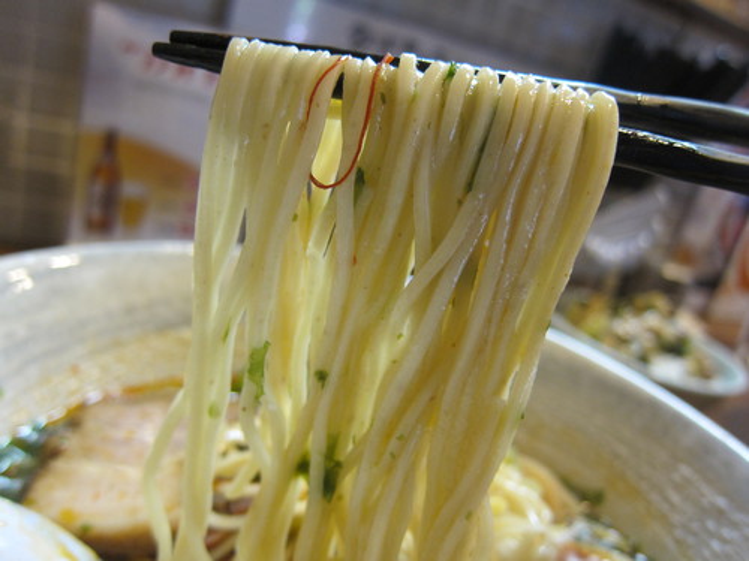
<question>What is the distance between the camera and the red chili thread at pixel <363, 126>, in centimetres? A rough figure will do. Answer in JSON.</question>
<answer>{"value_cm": 16}</answer>
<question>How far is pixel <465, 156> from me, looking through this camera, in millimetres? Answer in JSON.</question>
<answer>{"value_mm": 156}</answer>
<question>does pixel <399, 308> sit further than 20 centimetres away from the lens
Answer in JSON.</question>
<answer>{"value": false}</answer>
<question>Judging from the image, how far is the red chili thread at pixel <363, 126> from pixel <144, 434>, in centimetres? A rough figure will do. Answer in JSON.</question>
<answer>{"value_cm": 10}</answer>
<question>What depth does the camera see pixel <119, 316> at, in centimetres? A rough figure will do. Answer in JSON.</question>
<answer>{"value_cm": 23}</answer>
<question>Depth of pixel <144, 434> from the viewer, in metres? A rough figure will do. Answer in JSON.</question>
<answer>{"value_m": 0.21}</answer>
